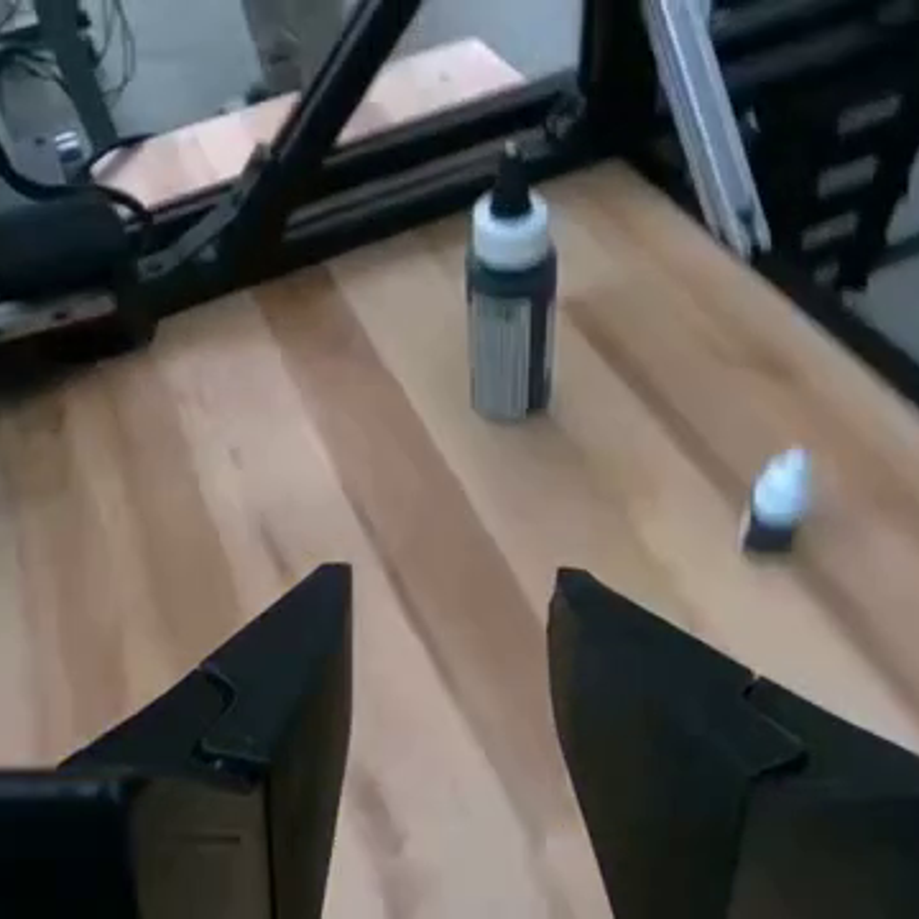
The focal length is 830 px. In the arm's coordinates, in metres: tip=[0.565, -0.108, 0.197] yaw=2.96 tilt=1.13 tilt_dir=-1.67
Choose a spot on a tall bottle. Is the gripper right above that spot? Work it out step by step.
Tall bottle: pixel (509, 289)
Going straight down, the gripper lands: below the picture
Error right in the picture ≈ 0.020 m
Error up in the picture ≈ 0.200 m
Picture right, in the arm's axes = (cos(yaw), sin(yaw)) = (cos(2.96), sin(2.96)) = (-0.984, 0.181)
Picture up, in the arm's axes = (-sin(yaw), cos(yaw)) = (-0.181, -0.984)
Move = error right * picture right + error up * picture up = 0.020 * (-0.984, 0.181) + 0.200 * (-0.181, -0.984) = (-0.056, -0.193) m
Target = tip + move = (0.565, -0.108) + (-0.056, -0.193) = (0.509, -0.301) m
Distance to move = sqrt((-0.056)^2 + (-0.193)^2) = 0.201 m
Lined up (within 0.02 m)? 0.201 >= 0.02, so no
